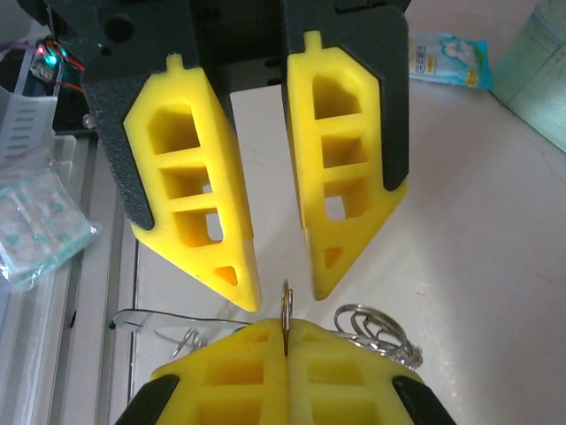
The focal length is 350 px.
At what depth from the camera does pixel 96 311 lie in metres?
0.261

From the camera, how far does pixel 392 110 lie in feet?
0.263

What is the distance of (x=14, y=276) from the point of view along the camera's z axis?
0.258 meters

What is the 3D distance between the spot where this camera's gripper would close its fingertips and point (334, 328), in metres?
0.188

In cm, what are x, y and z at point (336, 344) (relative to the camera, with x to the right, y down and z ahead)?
(1.2, 2.9, 7.6)

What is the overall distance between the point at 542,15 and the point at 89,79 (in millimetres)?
423

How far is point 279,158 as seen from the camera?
1.104 feet

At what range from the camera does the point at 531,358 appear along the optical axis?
10.58 inches

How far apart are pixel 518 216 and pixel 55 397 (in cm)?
40.9

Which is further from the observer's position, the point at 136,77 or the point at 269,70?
the point at 269,70

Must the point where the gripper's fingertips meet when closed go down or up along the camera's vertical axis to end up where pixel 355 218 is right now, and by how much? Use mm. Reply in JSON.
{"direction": "up", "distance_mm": 32}

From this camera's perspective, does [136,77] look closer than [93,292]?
Yes

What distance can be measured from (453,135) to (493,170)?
2.15 inches

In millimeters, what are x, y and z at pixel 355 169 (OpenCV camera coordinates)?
(18, -10, 84)

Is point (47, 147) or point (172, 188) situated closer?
point (172, 188)

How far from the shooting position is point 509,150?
365 mm

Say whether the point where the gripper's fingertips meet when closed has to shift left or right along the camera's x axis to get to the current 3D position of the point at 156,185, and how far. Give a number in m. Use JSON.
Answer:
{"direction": "left", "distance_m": 0.031}

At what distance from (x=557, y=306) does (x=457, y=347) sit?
0.332 feet

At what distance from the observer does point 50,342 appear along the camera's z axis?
0.813ft

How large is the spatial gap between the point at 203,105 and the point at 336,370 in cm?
6.4

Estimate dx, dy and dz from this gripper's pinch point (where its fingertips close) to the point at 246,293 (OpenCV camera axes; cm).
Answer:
(-1.0, -1.3, -0.4)

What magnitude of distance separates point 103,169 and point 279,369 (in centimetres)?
30.7

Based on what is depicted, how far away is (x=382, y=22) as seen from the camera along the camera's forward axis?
0.075m

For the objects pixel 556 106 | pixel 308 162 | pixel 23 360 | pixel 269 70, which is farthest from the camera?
pixel 556 106

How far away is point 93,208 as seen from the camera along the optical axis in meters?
0.298

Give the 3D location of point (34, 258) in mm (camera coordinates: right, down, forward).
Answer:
(-189, 35, 264)

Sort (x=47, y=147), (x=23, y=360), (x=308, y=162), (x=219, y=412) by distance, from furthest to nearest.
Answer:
(x=47, y=147)
(x=23, y=360)
(x=308, y=162)
(x=219, y=412)
